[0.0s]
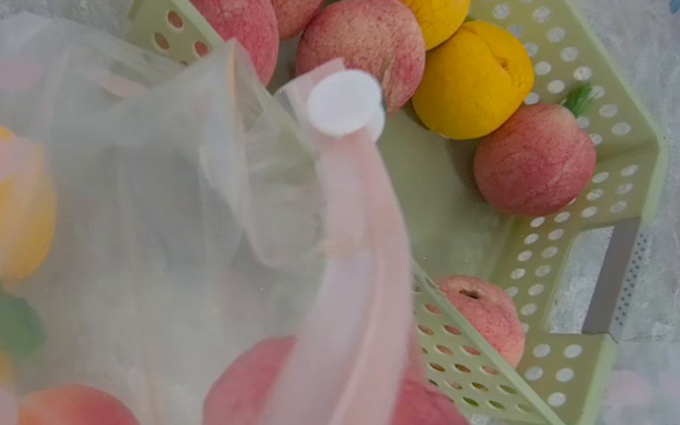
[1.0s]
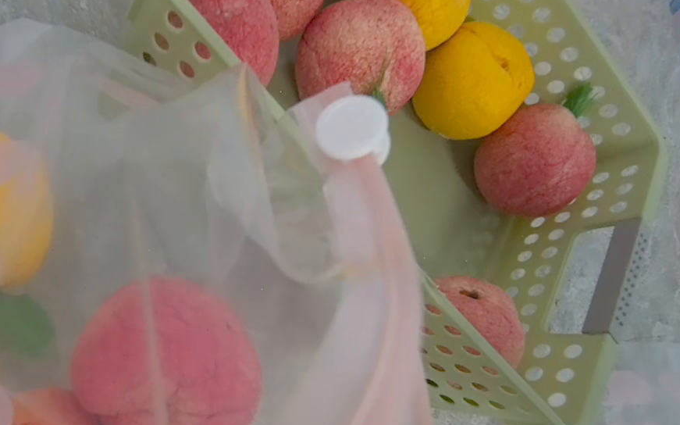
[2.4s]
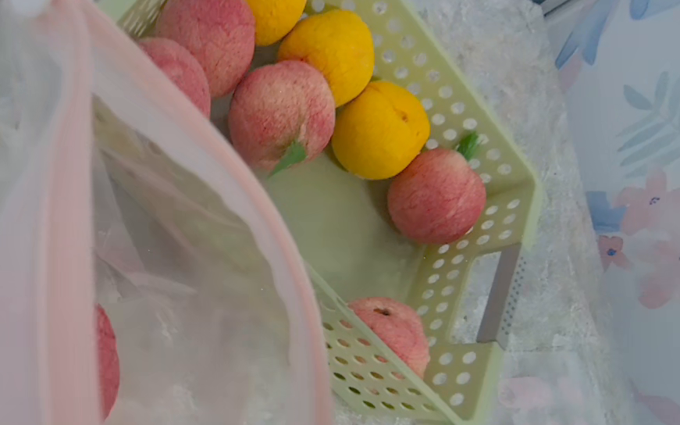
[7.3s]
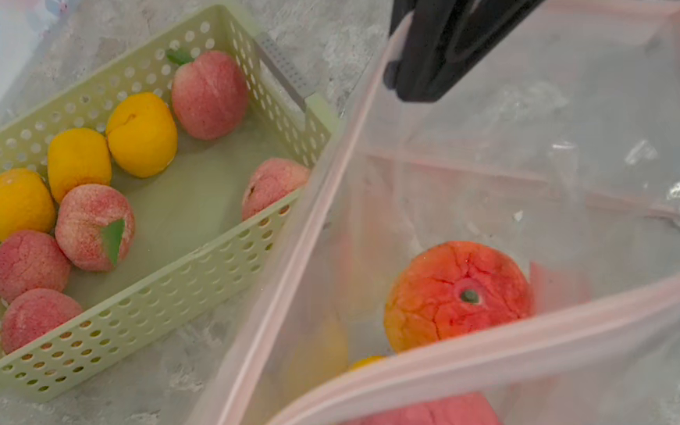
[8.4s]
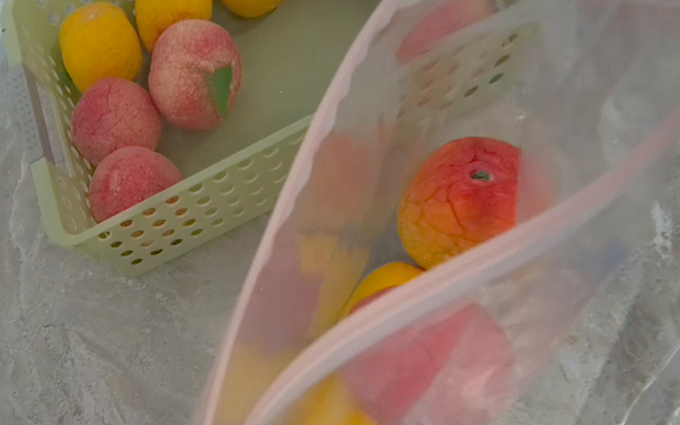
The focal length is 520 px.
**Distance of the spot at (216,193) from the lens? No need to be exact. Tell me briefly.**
I'd estimate 12 inches.

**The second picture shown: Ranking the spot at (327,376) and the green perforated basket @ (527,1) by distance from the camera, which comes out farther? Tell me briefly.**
My answer is the green perforated basket @ (527,1).

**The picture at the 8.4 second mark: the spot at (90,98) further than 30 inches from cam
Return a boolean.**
False

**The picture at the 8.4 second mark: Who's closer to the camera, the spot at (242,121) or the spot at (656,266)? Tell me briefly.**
I'd say the spot at (656,266).

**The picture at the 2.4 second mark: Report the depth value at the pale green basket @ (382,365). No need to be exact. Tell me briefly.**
The pale green basket @ (382,365) sits about 12 inches away.

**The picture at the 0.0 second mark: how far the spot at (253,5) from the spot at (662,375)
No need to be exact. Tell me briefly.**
They're about 18 inches apart.

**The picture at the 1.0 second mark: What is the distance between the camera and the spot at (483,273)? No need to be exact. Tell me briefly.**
It's roughly 16 inches from the lens.

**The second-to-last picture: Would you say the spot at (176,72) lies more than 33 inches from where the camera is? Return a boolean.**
False

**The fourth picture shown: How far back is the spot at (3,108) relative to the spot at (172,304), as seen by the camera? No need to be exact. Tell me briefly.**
That's about 8 inches.

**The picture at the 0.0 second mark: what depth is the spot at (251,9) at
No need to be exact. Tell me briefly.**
It's roughly 9 inches from the lens.

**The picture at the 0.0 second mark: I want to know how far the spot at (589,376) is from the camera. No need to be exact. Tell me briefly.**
12 inches, roughly.

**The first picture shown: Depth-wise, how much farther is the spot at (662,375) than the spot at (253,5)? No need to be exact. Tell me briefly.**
11 inches farther.

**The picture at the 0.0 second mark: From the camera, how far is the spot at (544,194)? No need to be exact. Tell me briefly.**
Roughly 15 inches from the viewpoint.

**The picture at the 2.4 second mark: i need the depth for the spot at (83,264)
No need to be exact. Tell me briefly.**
About 3 inches.

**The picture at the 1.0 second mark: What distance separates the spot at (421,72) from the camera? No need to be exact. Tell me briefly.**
About 12 inches.

